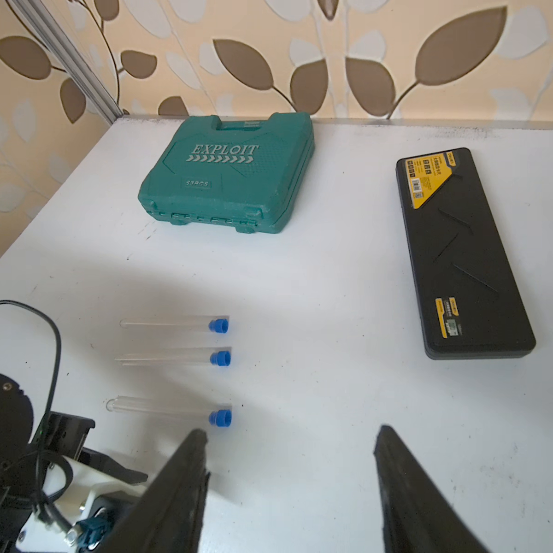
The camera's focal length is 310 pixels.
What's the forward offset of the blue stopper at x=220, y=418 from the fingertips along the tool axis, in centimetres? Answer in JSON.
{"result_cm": 16.9}

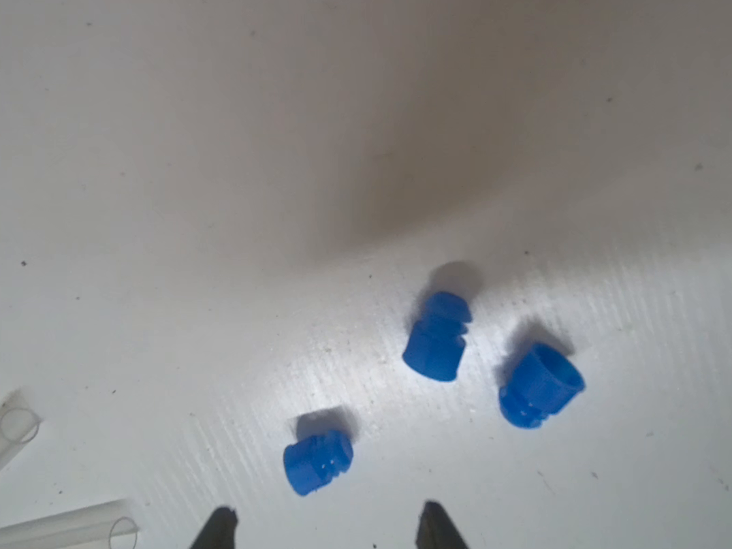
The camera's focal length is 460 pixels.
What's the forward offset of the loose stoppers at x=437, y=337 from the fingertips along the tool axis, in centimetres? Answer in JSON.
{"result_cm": 4.6}

